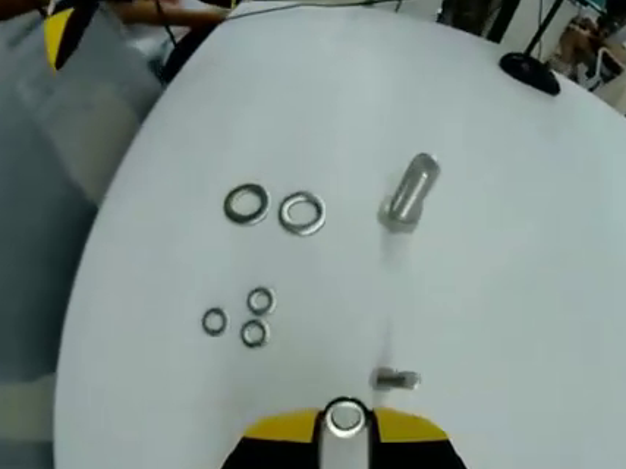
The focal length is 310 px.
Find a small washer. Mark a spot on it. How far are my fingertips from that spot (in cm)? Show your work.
Where the fingertips would meet: at (344, 415), depth ~ 12.5 cm
Small washer: at (301, 229), depth ~ 22.2 cm
Forward = object depth - fingertip depth = 22.2 - 12.5 = 9.7 cm
Right of the fingertips ~ -2.9 cm
Down from the fingertips ~ -9.4 cm
Total distance = sqrt(forward**2 + right**2 + down**2) = sqrt(9.7**2 + (-2.9)**2 + (-9.4)**2) = 13.8 cm
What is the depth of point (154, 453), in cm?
16.3
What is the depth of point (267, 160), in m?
0.241
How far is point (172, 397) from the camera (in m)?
0.177
